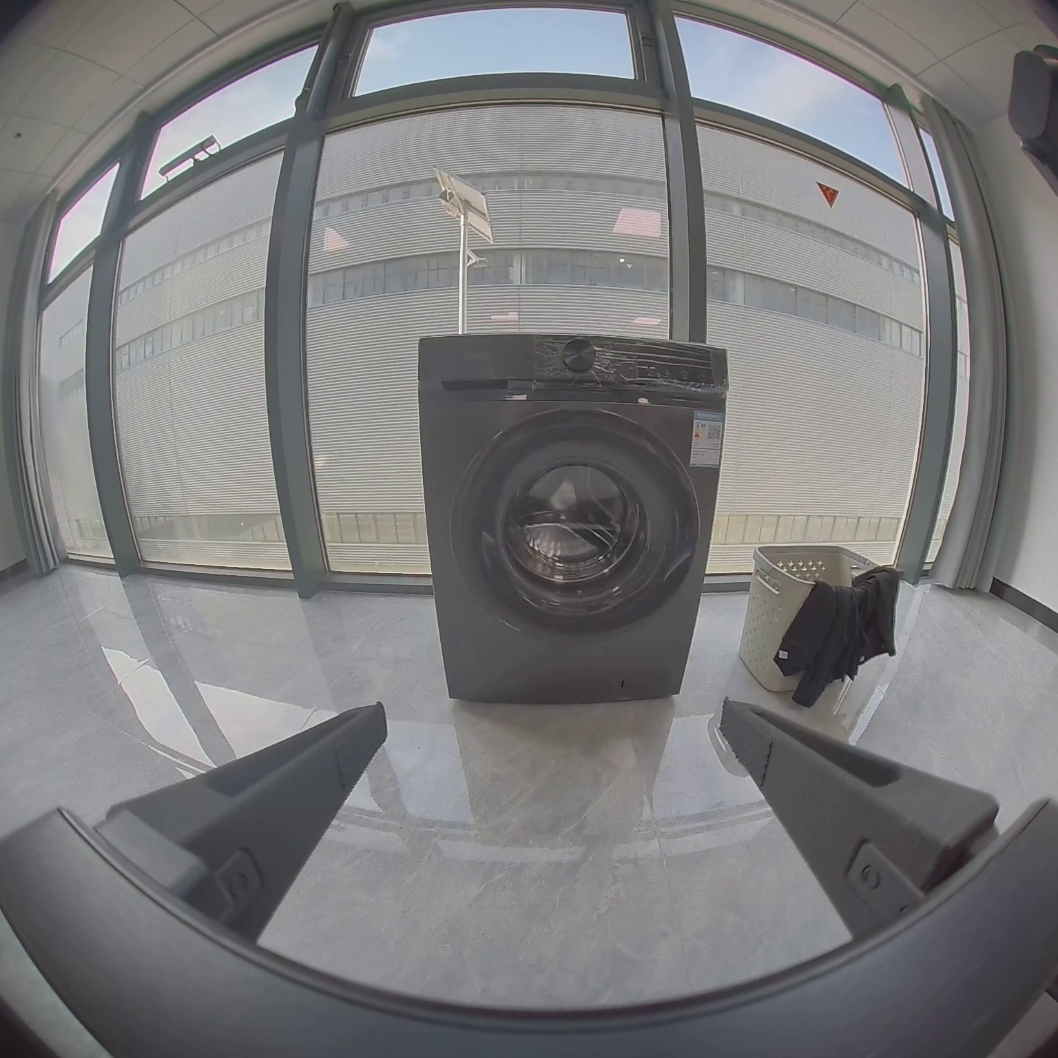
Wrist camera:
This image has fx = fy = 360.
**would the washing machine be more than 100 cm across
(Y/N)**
N

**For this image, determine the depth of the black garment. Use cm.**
69

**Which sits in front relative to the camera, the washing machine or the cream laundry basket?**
washing machine

